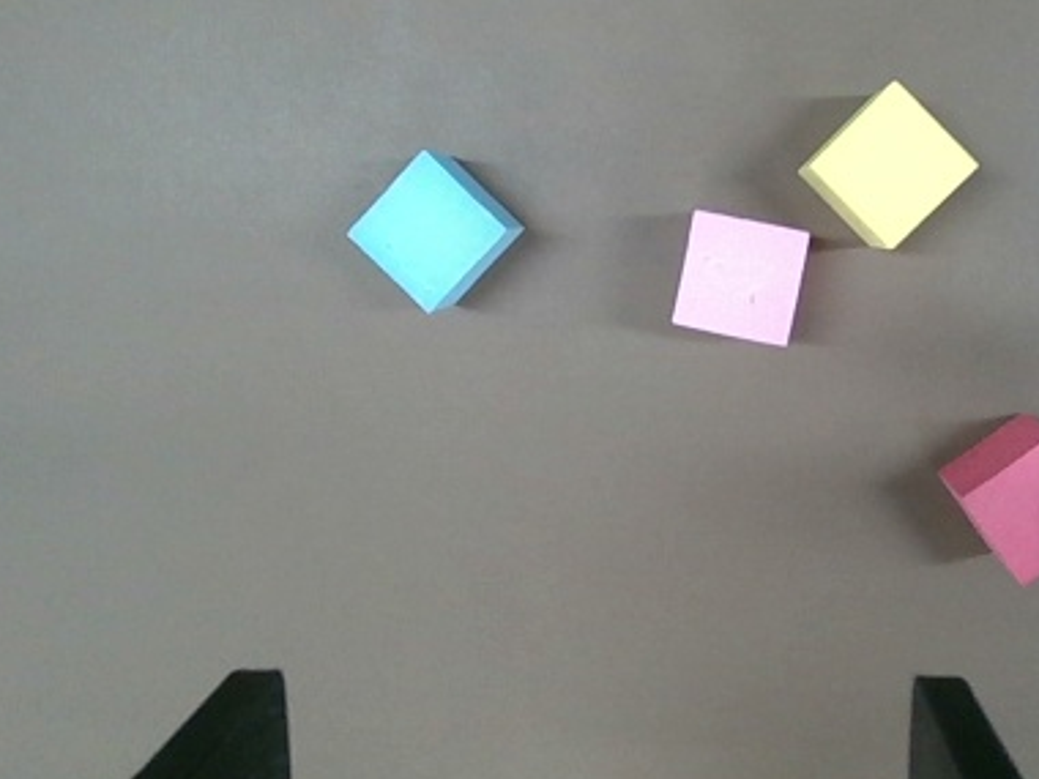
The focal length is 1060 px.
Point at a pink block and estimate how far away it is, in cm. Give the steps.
Location: (745, 263)
Edge pixels: (685, 267), (797, 289)
Size in the image = sqrt((797 - 685)^2 + (289 - 267)^2) = 114 px
Physical size: about 5.9 cm
Distance from the camera = focal length * physical size / size in the image = 1060 * 5.9 / 114 = 54.9 cm
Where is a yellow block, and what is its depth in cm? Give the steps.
Location: (889, 168)
Edge pixels: (839, 215), (936, 122)
Size in the image = sqrt((936 - 839)^2 + (215 - 122)^2) = 134 px
Physical size: about 6.6 cm
Distance from the camera = focal length * physical size / size in the image = 1060 * 6.6 / 134 = 52.2 cm
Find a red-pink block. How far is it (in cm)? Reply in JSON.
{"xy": [1023, 490], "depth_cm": 55.1}
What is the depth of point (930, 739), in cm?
13.9
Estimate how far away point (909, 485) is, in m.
0.61
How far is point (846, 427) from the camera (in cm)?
61.1
